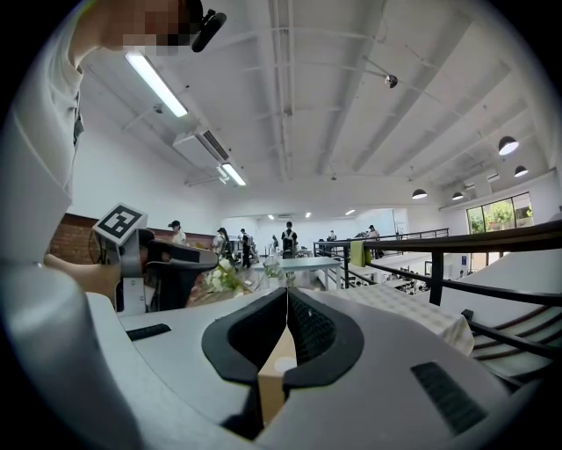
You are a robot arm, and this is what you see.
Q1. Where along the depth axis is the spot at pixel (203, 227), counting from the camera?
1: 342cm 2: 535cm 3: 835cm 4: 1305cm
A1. 1: 342cm

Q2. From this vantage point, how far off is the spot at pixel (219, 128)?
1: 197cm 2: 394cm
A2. 1: 197cm

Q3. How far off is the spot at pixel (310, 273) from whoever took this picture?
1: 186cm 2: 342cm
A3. 2: 342cm

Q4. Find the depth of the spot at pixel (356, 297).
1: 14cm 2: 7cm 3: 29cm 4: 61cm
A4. 4: 61cm

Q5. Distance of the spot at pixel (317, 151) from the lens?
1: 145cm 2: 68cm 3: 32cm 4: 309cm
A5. 4: 309cm

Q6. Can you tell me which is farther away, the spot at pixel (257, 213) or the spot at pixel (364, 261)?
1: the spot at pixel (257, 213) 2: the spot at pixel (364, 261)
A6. 1: the spot at pixel (257, 213)

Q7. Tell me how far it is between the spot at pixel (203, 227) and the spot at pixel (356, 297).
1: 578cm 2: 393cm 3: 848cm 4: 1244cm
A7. 2: 393cm

